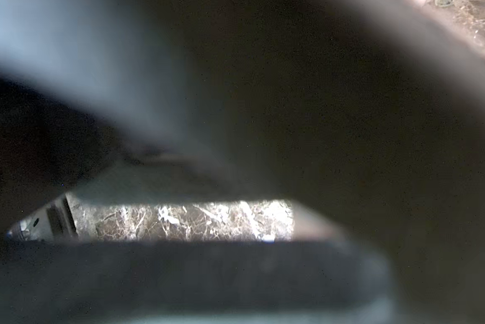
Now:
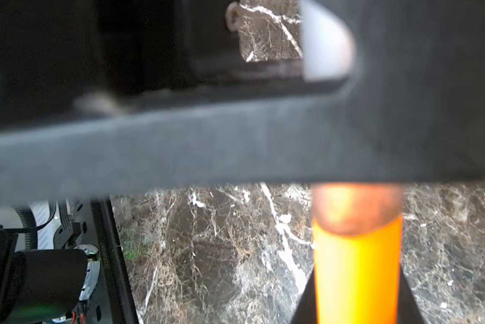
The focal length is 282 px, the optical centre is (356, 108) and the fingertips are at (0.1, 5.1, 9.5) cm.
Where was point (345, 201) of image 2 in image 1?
out of view
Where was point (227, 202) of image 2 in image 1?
[203, 219]
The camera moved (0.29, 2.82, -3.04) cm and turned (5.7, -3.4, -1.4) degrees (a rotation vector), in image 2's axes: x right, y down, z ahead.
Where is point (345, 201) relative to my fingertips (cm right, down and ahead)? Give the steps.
Same point in image 1: out of view, so can't triangulate
Estimated depth ≈ 4.3 cm
Right of the camera = (x - centre x) × depth / focal length = (345 - 356) × 4.3 / 282 = -0.2 cm
Down from the camera = (y - centre y) × depth / focal length = (201 - 108) × 4.3 / 282 = 1.4 cm
From the fingertips = (right, down, depth) - fingertips = (-0.2, 1.4, 4.3) - (0.1, 5.1, 9.5) = (-0.3, -3.7, -5.2) cm
Would the fingertips close on that exact spot? no
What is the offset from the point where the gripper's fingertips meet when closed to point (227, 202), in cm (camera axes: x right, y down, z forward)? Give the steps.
Same point in image 1: (203, 219)
Lens distortion: small
Corrected for the turn = (203, 219) rotated by (-5.7, 3.4, 1.4) degrees = (215, 245)
Parallax in y = 245 - 202 = 43 px
Pixels from centre = 245 - 108 = 137 px
Depth = (focal length × move down - pixels from centre × move ahead) / parallax = (282 × 2.82 - 137 × (-3.04)) / 43 = (795.24 - (-416.48)) / 43 = 1211.72 / 43 = 28.2 cm
Right of the camera ≈ -12.9 cm
Down from the camera ≈ 8.8 cm
From the fingertips = (right, down, depth) - fingertips = (-12.9, 8.8, 28.2) - (0.1, 5.1, 9.5) = (-13.0, 3.7, 18.7) cm
Would the fingertips close on that exact spot? no
